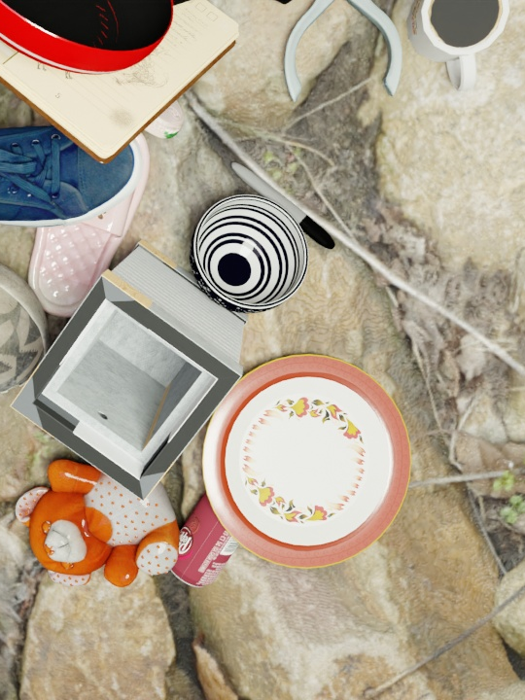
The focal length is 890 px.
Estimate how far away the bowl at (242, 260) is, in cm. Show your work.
Edge pixels: (249, 194), (249, 312)
True size across the view ≈ 12.2 cm
Size in the image = 312 − 194 = 118 px
Depth = focal length × true size ÷ size in the image = 890 × 12.2 ÷ 118 = 92.0 cm
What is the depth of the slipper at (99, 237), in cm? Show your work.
Edge pixels: (147, 144), (35, 294)
True size across the view ≈ 19.8 cm
Size in the image = √((147 − 35)² + (294 − 144)²) = 187 px
Depth = focal length × true size ÷ size in the image = 890 × 19.8 ÷ 187 = 94.2 cm
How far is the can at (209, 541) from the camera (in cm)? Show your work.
Edge pixels: (216, 515), (175, 576)
True size across the view ≈ 8.2 cm
Size in the image = √((216 − 175)² + (576 − 515)²) = 73 px
Depth = focal length × true size ÷ size in the image = 890 × 8.2 ÷ 73 = 100.0 cm
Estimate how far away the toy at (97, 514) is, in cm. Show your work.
Edge pixels: (16, 518), (176, 518)
True size across the view ≈ 18.1 cm
Size in the image = 176 − 16 = 160 px
Depth = focal length × true size ÷ size in the image = 890 × 18.1 ÷ 160 = 100.7 cm
